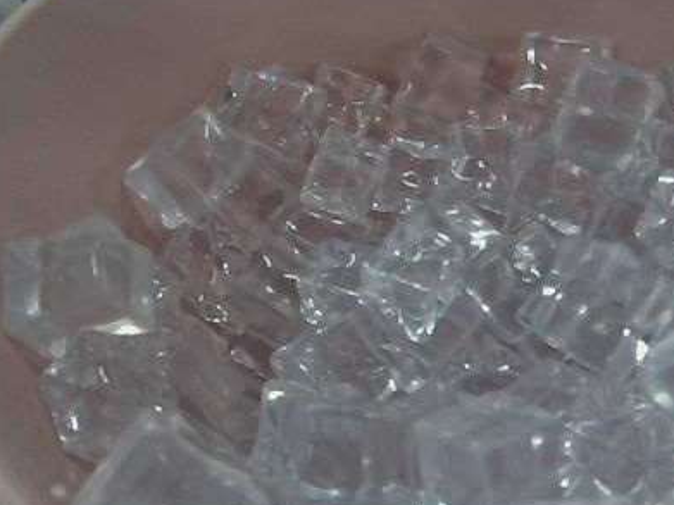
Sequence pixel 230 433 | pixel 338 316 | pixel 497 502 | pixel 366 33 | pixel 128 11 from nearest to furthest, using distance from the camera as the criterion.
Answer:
pixel 497 502 → pixel 230 433 → pixel 338 316 → pixel 128 11 → pixel 366 33

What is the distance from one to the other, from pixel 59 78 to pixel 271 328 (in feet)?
0.264

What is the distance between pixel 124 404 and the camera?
0.169 m

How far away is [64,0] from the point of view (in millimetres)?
199

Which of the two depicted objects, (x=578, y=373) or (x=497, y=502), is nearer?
(x=497, y=502)

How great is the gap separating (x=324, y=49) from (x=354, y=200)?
0.051 metres

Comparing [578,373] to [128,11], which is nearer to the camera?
[578,373]

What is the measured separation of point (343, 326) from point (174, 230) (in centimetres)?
6.2

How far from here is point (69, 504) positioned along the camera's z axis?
12.5 cm

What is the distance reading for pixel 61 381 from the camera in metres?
0.165

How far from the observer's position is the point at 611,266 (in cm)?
18.3

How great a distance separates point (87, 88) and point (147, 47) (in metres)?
0.022

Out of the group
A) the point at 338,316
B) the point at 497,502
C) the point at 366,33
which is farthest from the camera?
the point at 366,33

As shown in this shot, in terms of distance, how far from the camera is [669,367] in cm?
14.8

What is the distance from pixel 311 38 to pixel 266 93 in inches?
0.92

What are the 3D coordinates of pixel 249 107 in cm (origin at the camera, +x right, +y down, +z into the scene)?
(-2.6, -4.2, 23.4)

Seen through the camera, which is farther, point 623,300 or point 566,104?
point 566,104

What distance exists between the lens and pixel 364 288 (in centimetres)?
19.2

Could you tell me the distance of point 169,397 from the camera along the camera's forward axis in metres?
0.170

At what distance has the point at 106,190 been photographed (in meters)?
0.212

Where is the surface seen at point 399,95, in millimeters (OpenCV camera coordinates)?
(19, -48, 244)

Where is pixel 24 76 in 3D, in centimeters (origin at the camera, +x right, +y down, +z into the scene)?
(-7.3, -4.1, 19.0)

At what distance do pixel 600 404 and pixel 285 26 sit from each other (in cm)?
14.4
